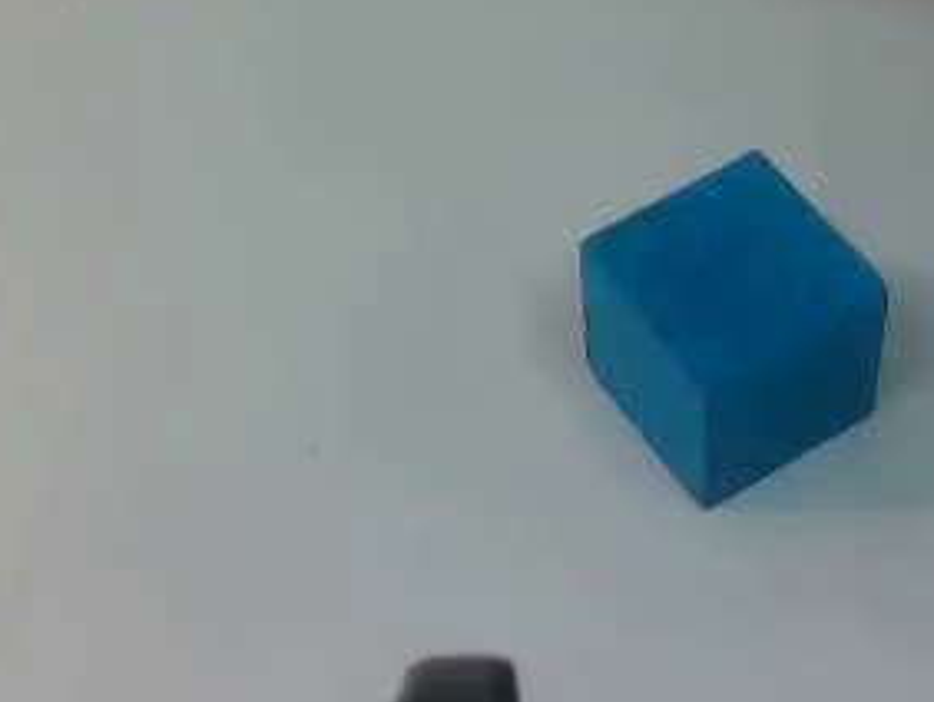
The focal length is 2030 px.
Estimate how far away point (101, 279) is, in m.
0.502
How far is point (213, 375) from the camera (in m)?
0.482
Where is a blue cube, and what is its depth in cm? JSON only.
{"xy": [736, 316], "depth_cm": 43.2}
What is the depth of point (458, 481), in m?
0.461
